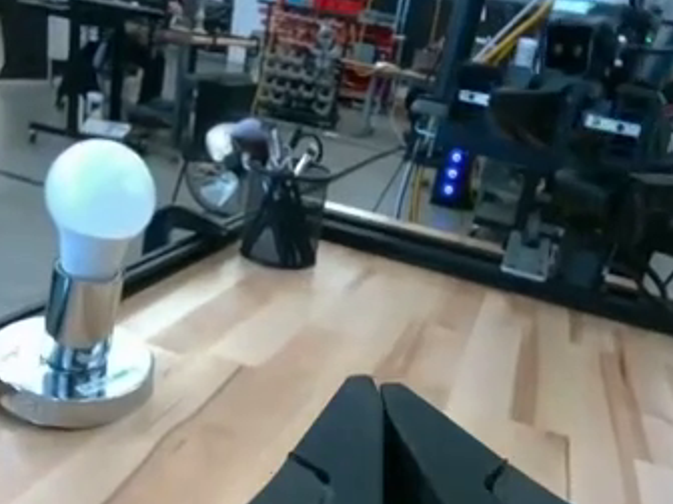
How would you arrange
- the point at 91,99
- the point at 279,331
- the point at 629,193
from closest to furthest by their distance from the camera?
the point at 279,331, the point at 629,193, the point at 91,99

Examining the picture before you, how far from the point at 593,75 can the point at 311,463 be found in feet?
1.893

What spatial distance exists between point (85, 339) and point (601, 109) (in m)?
0.440

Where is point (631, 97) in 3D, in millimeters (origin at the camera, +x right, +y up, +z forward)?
(254, 133, 571)

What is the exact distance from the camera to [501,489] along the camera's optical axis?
0.067 metres

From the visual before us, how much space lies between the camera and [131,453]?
363 millimetres

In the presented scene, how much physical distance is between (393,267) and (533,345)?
19.3 centimetres

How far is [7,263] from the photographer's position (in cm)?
254.3

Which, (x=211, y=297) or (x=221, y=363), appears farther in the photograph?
(x=211, y=297)

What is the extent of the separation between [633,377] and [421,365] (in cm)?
19.9

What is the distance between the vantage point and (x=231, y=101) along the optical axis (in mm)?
4100

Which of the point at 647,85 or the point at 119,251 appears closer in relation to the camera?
the point at 119,251

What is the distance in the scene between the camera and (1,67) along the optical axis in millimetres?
4345

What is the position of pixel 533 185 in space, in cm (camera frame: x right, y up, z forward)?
(21.3, 7.2, 71.2)

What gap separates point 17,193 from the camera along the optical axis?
10.960 ft

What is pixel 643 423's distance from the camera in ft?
1.612

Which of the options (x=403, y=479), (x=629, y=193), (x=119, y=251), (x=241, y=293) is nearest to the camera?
(x=403, y=479)

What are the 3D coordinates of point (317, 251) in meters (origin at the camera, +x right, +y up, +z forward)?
(-0.022, 0.000, 0.740)

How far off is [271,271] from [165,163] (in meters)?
3.578

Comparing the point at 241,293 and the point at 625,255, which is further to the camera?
the point at 625,255

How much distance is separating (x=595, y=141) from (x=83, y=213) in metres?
0.410

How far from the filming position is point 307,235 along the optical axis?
2.214ft

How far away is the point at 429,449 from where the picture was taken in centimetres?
7.8
